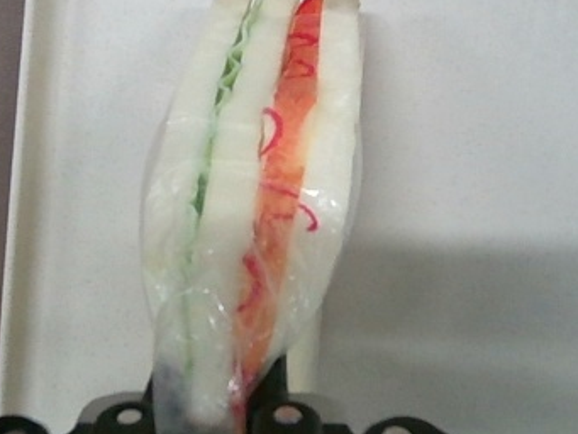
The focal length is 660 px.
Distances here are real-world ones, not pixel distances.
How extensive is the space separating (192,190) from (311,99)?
3.9 centimetres

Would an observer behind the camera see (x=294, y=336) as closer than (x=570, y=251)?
Yes

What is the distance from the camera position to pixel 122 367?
24.3cm

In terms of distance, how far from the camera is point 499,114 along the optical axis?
22.6 centimetres

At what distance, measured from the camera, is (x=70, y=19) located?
22.7 cm

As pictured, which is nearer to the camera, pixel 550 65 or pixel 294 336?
pixel 294 336

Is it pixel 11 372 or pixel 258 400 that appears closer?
pixel 258 400

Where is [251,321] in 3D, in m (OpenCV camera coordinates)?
(-0.008, 0.021, 0.136)

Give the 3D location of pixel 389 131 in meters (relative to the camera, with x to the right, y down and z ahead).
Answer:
(0.035, -0.030, 0.228)

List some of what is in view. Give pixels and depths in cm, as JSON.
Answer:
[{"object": "tray", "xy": [577, 78], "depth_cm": 22.4}, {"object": "sandwich", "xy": [258, 163], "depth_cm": 15.1}]

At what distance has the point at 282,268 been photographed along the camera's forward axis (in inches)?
5.56

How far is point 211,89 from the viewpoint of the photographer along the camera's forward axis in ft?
0.540

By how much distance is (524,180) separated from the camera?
9.01 inches

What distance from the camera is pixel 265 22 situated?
7.08 inches

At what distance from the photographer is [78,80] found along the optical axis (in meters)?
0.230

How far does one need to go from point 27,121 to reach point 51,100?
0.037ft

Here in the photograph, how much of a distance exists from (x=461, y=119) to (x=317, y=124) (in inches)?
3.44

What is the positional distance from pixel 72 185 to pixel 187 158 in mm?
99
